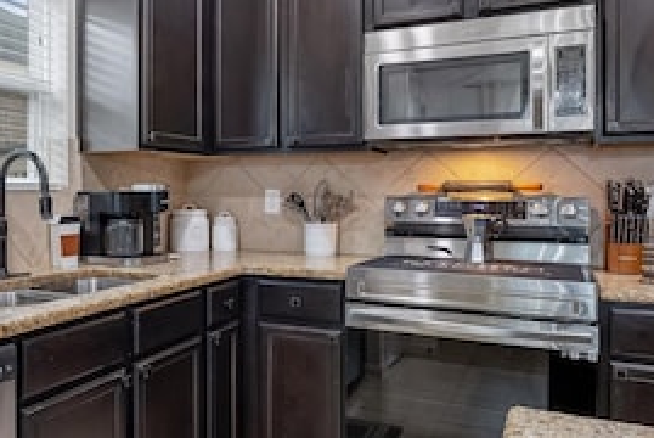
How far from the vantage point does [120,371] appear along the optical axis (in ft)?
6.50

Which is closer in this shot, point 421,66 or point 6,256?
point 6,256

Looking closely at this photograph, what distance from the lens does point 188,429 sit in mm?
2393

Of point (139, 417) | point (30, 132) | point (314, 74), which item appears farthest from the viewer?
point (314, 74)

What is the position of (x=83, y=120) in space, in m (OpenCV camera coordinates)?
(-1.09, -0.44, 2.73)

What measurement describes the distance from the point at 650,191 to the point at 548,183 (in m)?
0.36

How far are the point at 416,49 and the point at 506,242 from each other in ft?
2.95

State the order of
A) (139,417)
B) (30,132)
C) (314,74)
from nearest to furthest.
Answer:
(139,417), (30,132), (314,74)

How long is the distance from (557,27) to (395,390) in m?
1.47

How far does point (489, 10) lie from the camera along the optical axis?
269 cm

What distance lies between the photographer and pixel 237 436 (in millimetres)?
2771

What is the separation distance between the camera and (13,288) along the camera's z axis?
7.07 ft

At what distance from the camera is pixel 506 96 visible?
8.87 feet

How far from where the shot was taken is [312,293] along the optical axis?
265 centimetres

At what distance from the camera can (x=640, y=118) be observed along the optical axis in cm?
263

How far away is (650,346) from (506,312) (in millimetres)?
414

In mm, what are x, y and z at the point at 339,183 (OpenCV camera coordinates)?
(28, -183, 3325)

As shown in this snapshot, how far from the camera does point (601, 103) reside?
266 centimetres

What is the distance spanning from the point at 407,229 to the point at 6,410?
2.02 metres

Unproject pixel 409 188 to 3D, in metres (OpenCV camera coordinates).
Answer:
(0.35, -0.15, 3.20)

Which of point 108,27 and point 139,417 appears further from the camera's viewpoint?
point 108,27

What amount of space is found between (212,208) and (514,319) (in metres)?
1.74
